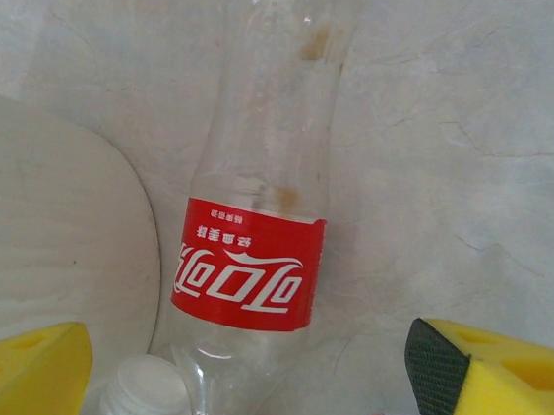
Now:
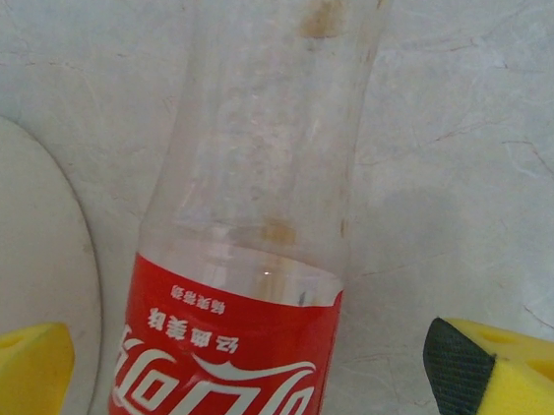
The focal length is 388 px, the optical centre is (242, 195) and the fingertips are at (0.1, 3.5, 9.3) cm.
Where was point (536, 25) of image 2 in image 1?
[458, 41]
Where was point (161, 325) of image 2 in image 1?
[205, 234]
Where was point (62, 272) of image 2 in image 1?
[134, 233]
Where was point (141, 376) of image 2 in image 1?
[192, 268]
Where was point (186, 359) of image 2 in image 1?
[220, 252]
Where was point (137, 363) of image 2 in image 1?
[190, 261]
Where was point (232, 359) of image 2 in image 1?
[247, 251]
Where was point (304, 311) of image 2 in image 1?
[293, 224]
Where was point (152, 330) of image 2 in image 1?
[199, 239]
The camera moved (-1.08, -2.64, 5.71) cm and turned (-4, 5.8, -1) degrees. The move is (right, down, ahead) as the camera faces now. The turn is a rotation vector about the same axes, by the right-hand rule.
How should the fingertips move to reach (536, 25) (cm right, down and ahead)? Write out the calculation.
Same point in image 1: (458, 41)
Lens distortion: small
Corrected for the turn = (458, 41) rotated by (4, -5.8, 1) degrees = (417, 21)
Shift in x = 417 - 536 = -119 px
Pixels from centre = 417 - 242 = 175 px
Depth = (focal length × move right - pixels from centre × move ahead) / shift = (388 × (-1.08) - 175 × 5.71) / (-119) = (-419.04 - 999.25) / (-119) = -1418.29 / (-119) = 11.9 cm
Right of the camera = (x - centre x) × depth / focal length = (536 - 242) × 11.9 / 388 = 9.0 cm
Down from the camera = (y - centre y) × depth / focal length = (25 - 195) × 11.9 / 388 = -5.2 cm
Offset = (right, down, depth) - fingertips = (9.0, -5.2, 11.9) - (0.1, 3.5, 9.3) = (8.9, -8.7, 2.6) cm
Between the fingers? no
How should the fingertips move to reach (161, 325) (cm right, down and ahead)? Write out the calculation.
Same point in image 1: (205, 234)
Lens distortion: small
Corrected for the turn = (205, 234) rotated by (4, -5.8, 1) degrees = (165, 206)
Shift in y = 206 - 325 = -119 px
Pixels from centre = 206 - 195 = 11 px
Depth = (focal length × move down - pixels from centre × move ahead) / shift = (388 × (-2.64) - 11 × 5.71) / (-119) = (-1024.32 - 62.81) / (-119) = -1087.13 / (-119) = 9.1 cm
Right of the camera = (x - centre x) × depth / focal length = (161 - 242) × 9.1 / 388 = -1.9 cm
Down from the camera = (y - centre y) × depth / focal length = (325 - 195) × 9.1 / 388 = 3.0 cm
Offset = (right, down, depth) - fingertips = (-1.9, 3.0, 9.1) - (0.1, 3.5, 9.3) = (-2.0, -0.5, -0.2) cm
Between the fingers? maybe
